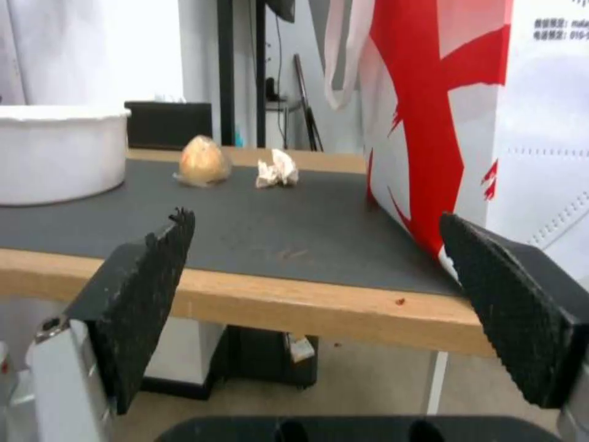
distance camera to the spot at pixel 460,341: 228 mm
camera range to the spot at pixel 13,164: 386 mm
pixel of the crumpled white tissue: 277,169
